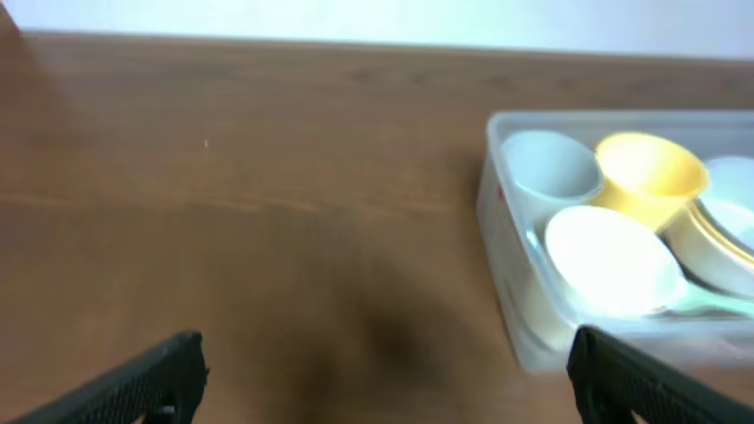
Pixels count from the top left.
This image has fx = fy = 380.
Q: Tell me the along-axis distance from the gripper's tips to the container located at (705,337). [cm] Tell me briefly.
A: 8.6 cm from the fingertips.
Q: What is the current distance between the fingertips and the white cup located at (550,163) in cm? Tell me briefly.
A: Looks like 27.1 cm.
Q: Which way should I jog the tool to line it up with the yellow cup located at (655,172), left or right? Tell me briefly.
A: Right for the yellow cup located at (655,172).
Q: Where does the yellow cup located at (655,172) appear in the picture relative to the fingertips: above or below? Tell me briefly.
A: In the picture, the yellow cup located at (655,172) is above the fingertips.
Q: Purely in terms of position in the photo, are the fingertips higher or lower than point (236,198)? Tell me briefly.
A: In the photo, the fingertips appear lower than point (236,198).
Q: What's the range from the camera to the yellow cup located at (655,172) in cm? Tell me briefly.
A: Looks like 30.5 cm.
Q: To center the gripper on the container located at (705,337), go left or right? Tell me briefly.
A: Should be right.
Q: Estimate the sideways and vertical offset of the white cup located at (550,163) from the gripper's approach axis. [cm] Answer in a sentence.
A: Move the gripper 14.1 cm right and 2.9 cm down.
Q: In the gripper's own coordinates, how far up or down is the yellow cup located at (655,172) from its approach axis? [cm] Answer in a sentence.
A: Move the gripper 3.3 cm down.
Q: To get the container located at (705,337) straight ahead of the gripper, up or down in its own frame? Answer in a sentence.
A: Go down.
